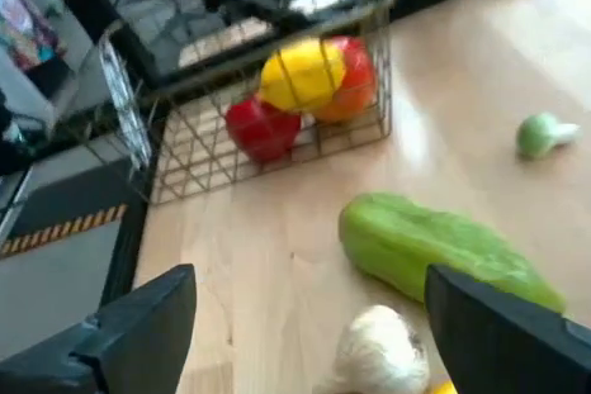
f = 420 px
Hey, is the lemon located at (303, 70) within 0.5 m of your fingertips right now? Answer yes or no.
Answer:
yes
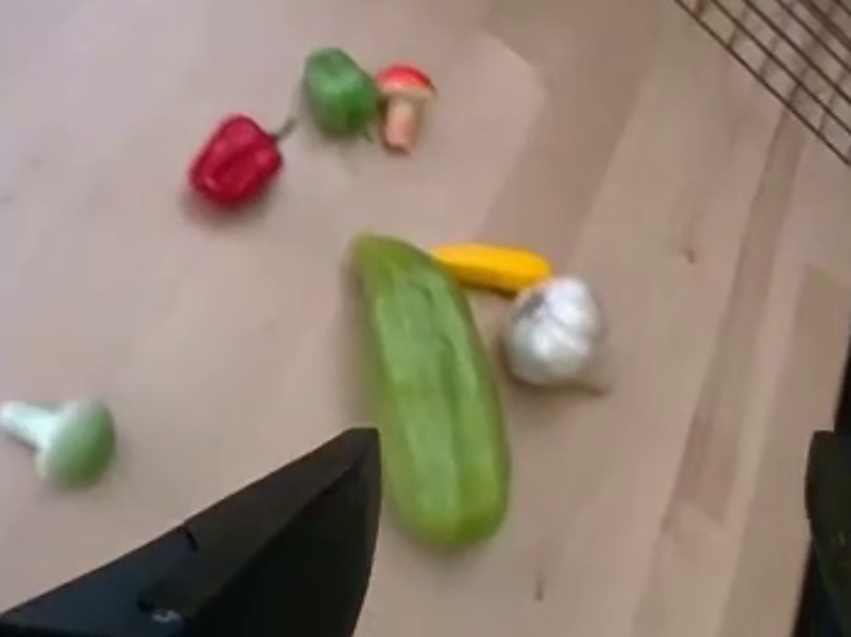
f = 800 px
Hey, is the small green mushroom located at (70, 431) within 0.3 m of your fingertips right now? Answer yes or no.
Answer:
yes
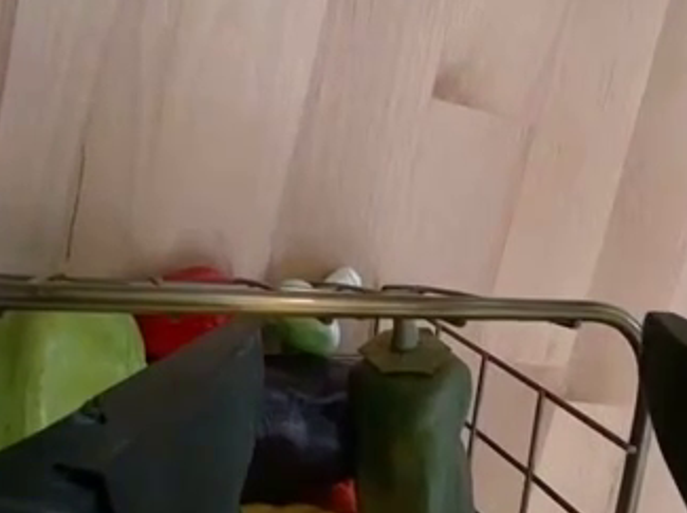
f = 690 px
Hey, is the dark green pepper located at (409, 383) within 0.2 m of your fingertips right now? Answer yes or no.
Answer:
yes
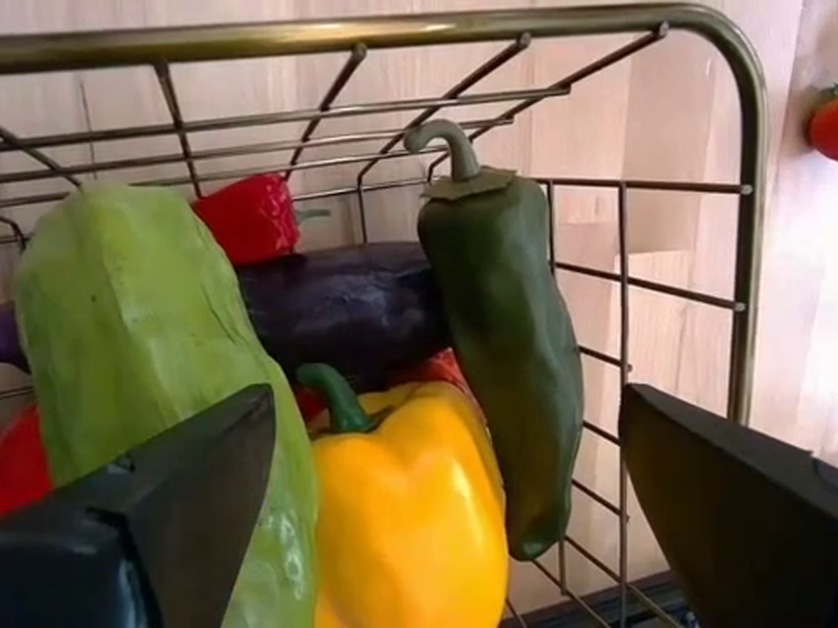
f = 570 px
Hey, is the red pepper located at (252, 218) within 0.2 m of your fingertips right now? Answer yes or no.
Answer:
yes
